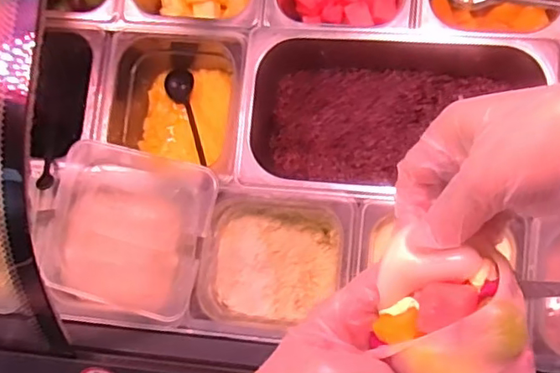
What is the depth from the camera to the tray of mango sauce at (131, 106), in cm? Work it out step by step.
Edge pixels: (101, 96), (240, 96)
Physical size across the line of sight ≈ 16.2 cm
Size in the image = 240 - 101 = 139 px
Focal length ≈ 550 px
Depth = focal length · physical size / size in the image = 550 · 16.2 / 139 = 64.1 cm
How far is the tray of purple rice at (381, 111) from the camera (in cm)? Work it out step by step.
Edge pixels: (256, 68), (547, 81)
Physical size across the line of sight ≈ 32.7 cm
Size in the image = √((547 - 256)² + (81 - 68)²) = 291 px
Depth = focal length · physical size / size in the image = 550 · 32.7 / 291 = 61.8 cm
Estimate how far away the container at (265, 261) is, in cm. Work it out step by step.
Edge pixels: (199, 262), (350, 262)
Physical size across the line of sight ≈ 17.2 cm
Size in the image = 350 - 199 = 151 px
Depth = focal length · physical size / size in the image = 550 · 17.2 / 151 = 62.6 cm
